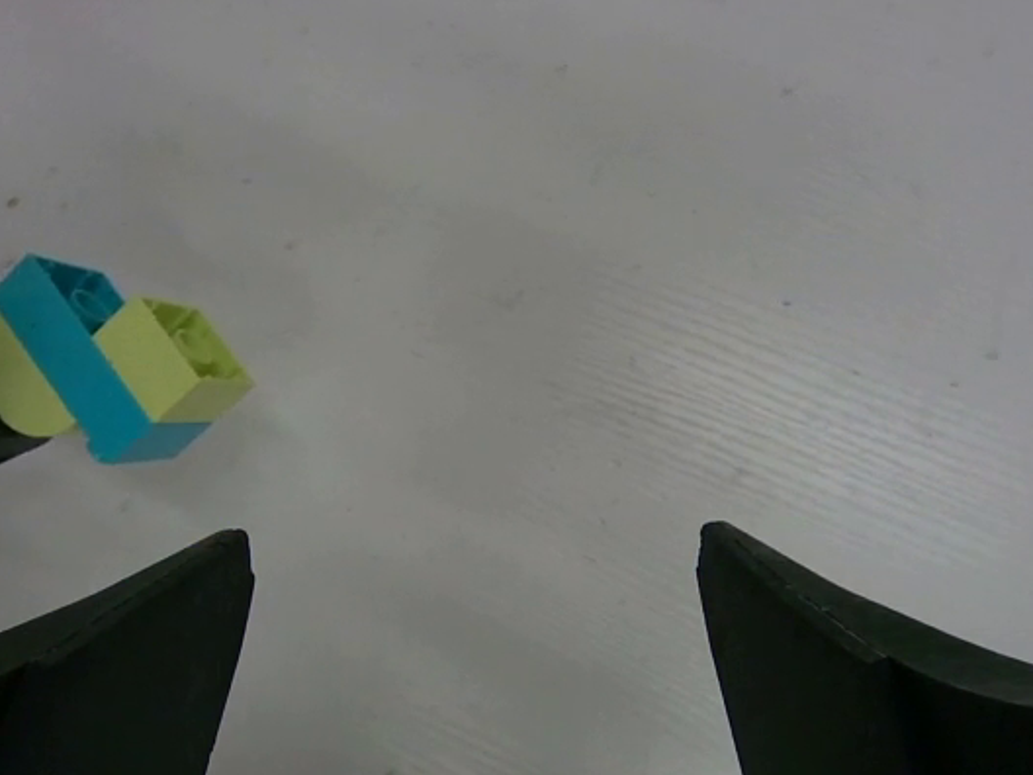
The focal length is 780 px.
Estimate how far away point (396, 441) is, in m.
0.30
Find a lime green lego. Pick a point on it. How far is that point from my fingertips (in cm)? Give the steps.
Where the fingertips would meet: pixel (473, 544), depth ≈ 14.9 cm
Lime green lego: pixel (159, 345), depth ≈ 21.5 cm
Ahead = object depth - fingertip depth = 21.5 - 14.9 = 6.6 cm
Right of the fingertips ≈ -9.0 cm
Down from the fingertips ≈ -4.7 cm
Total distance = √(ahead² + right² + down²) = √(6.6² + (-9.0)² + (-4.7)²) = 12.1 cm
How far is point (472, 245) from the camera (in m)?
0.30
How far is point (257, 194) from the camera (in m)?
0.32
